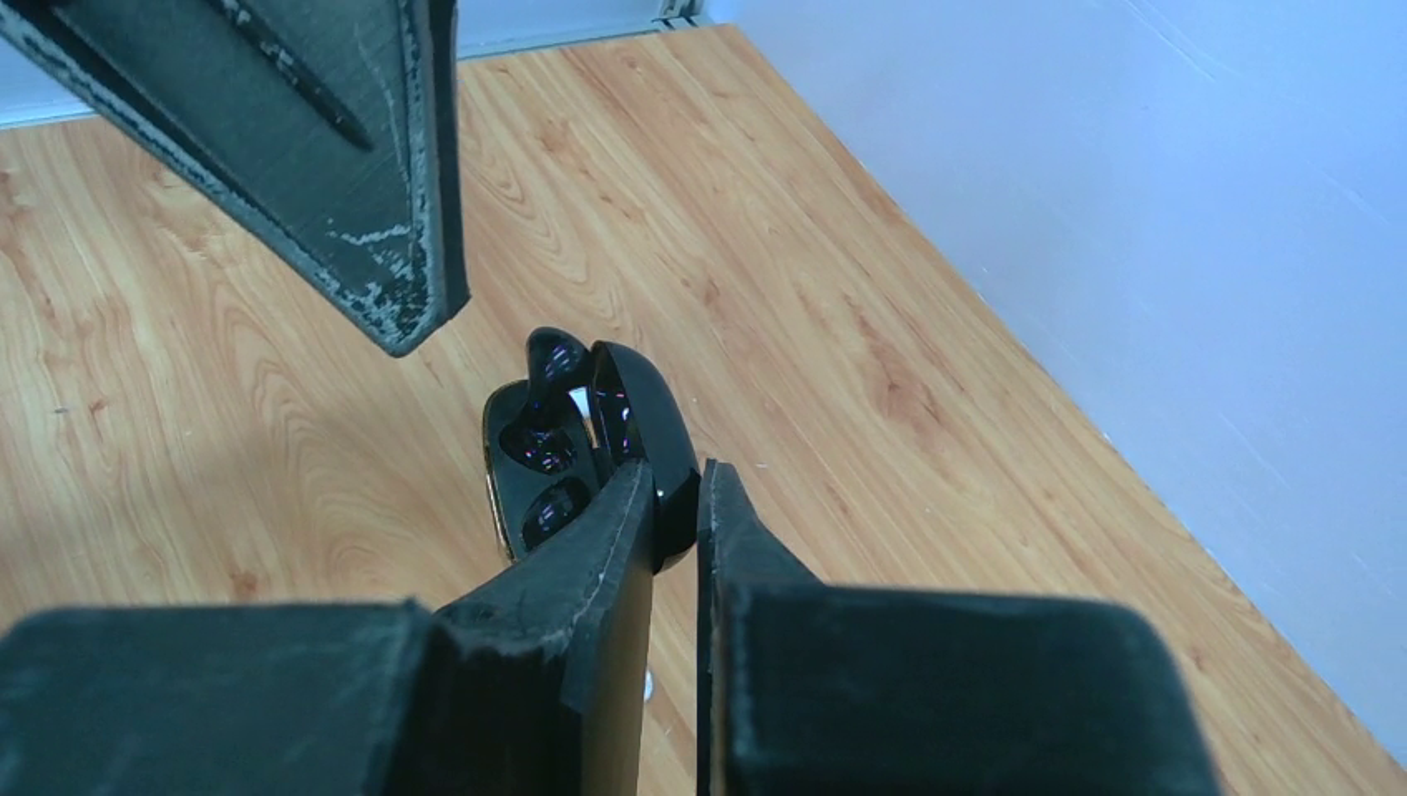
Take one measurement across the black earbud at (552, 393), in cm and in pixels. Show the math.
Physical size ≈ 3.1 cm
Edges: (531, 467), (570, 335)
Size in pixels = √((570 − 531)² + (467 − 335)²) = 138 px
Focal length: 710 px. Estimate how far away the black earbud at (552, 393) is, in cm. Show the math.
Distance from the camera = focal length × physical size / size in pixels = 710 × 3.1 / 138 = 15.9 cm
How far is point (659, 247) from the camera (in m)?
0.556
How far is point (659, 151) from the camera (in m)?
0.614
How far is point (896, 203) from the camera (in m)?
0.676
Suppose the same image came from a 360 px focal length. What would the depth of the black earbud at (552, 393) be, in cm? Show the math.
Distance from the camera = focal length × physical size / size in pixels = 360 × 3.1 / 138 = 8.1 cm
